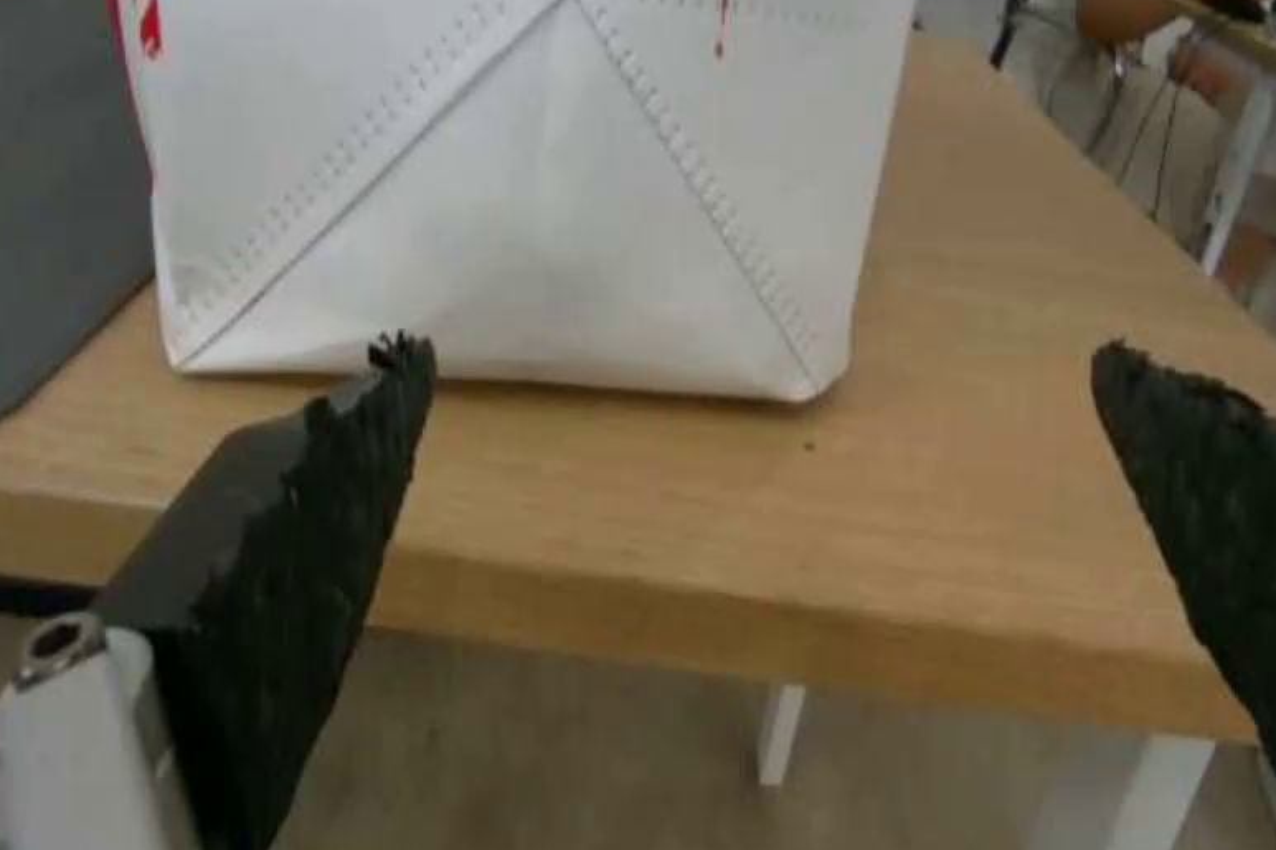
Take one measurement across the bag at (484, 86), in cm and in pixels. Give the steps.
True span ≈ 20.6 cm
Edge pixels: (132, 86), (895, 86)
Span in the image = 895 − 132 = 763 px
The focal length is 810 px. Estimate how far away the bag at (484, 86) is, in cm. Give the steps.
Distance = focal length × true span / span in the image = 810 × 20.6 / 763 = 21.9 cm
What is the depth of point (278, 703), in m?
0.083
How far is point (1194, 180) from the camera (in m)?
1.568
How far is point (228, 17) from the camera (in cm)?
20.0
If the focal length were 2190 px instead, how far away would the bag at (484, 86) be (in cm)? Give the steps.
Distance = focal length × true span / span in the image = 2190 × 20.6 / 763 = 59.1 cm
